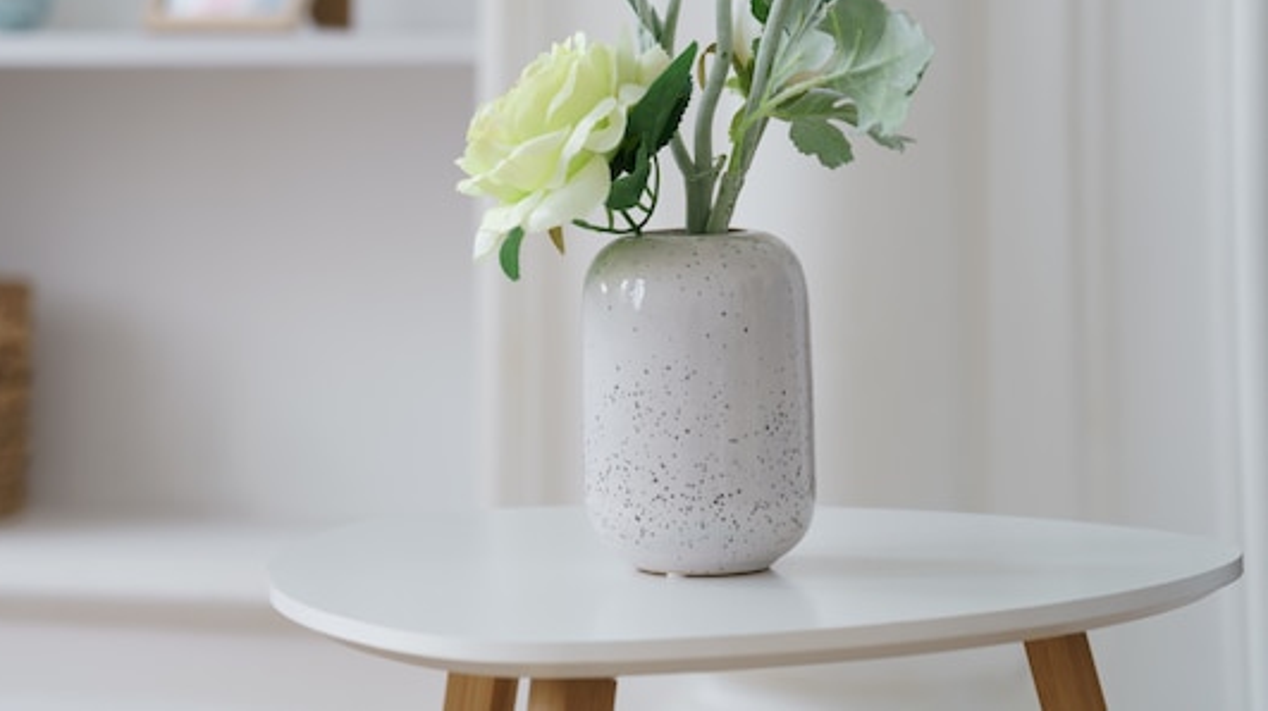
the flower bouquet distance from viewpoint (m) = 1.6
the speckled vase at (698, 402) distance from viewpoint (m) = 1.6
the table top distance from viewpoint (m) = 1.5
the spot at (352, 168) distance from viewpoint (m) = 2.6
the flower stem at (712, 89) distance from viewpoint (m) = 1.6
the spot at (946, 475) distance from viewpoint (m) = 2.0
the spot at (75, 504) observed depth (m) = 2.6
